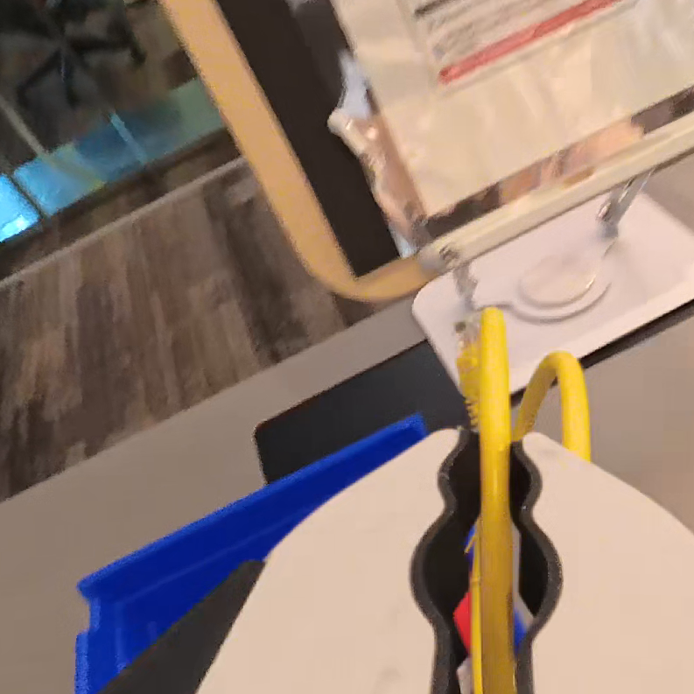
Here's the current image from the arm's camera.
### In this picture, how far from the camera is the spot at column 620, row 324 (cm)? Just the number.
51.9

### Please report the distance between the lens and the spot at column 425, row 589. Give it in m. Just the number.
0.086

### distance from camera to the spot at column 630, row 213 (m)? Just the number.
0.612

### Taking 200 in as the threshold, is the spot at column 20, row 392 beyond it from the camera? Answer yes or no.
no

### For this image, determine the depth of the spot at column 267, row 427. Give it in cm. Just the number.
60.5

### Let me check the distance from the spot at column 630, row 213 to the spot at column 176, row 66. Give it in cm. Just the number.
373.7

